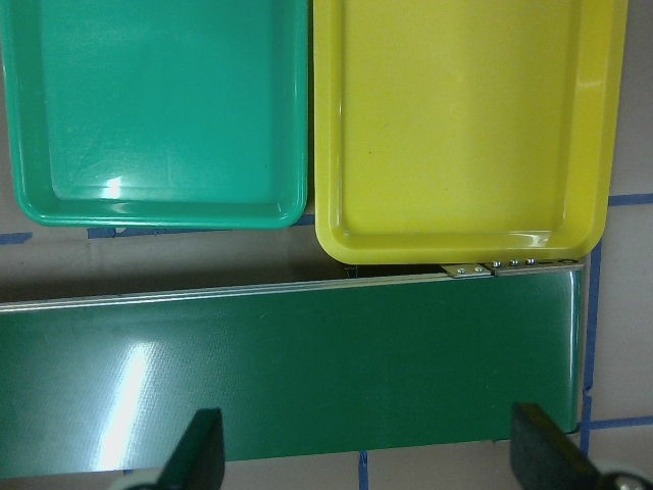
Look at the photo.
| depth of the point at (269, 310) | 15.4 inches |
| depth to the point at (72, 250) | 17.6 inches |
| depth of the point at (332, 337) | 15.6 inches |
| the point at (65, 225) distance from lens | 16.4 inches |
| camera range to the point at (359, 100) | 16.9 inches |
